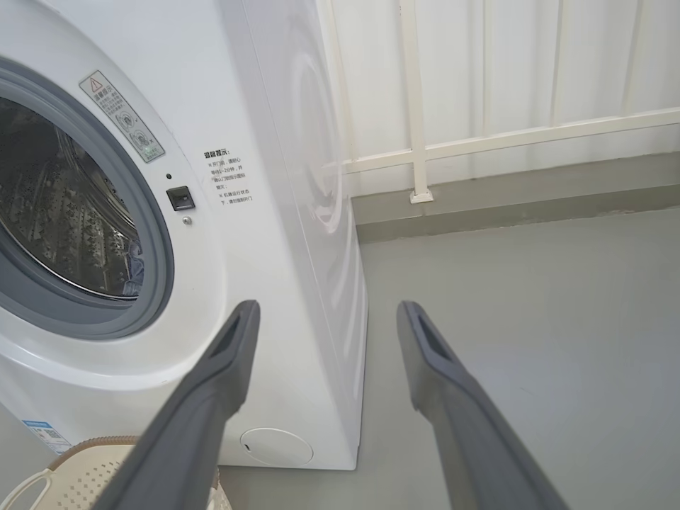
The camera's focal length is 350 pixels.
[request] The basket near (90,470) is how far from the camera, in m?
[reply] 0.470 meters
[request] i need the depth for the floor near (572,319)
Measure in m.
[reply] 0.674 meters
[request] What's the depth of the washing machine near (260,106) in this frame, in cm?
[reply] 26.5 centimeters
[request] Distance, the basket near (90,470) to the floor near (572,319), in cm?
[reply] 83.7 centimeters
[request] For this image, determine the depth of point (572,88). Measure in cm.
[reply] 89.8 centimeters
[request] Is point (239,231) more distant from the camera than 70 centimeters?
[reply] no
